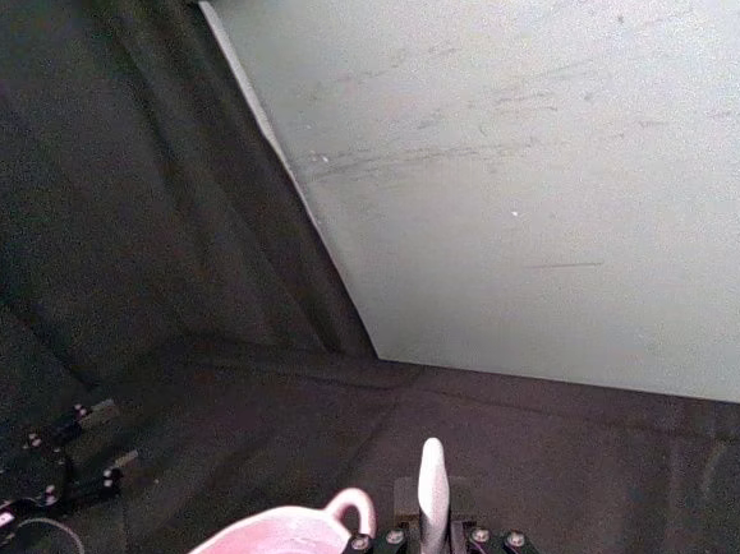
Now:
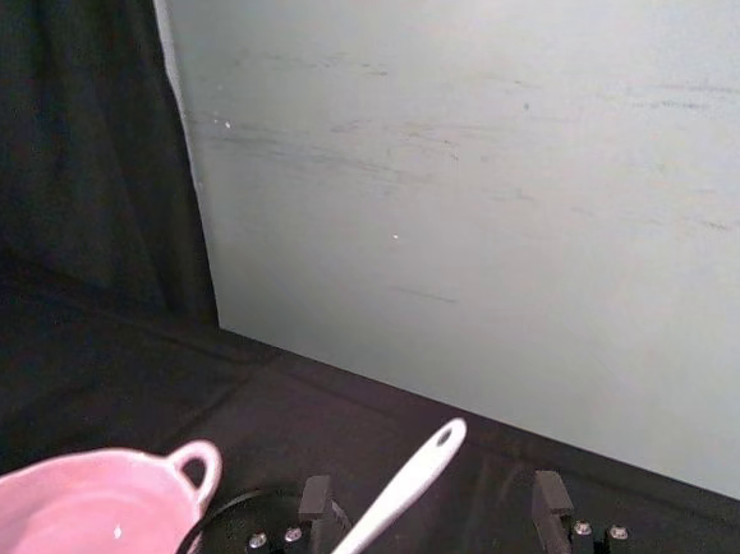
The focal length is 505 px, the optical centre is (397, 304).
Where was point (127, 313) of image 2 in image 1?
[282, 363]
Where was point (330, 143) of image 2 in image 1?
[421, 142]
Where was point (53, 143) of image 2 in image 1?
[193, 230]
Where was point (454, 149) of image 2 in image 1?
[550, 100]
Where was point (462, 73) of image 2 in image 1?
[533, 14]
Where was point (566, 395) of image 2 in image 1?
out of view
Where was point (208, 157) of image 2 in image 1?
[319, 195]
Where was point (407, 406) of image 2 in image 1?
[566, 399]
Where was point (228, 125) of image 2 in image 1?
[325, 159]
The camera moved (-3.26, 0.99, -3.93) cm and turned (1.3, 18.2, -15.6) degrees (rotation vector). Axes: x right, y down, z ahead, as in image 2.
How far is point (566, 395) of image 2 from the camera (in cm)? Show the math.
Same point in image 1: out of view, so can't triangulate
Depth ≈ 79.4 cm
